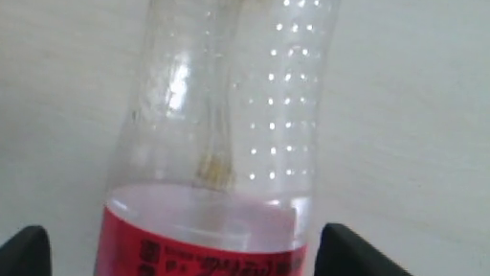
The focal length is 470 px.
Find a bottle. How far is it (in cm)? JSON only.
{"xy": [203, 241], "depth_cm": 11.5}
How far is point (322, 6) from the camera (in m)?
0.164
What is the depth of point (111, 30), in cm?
17.7
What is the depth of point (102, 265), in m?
0.128
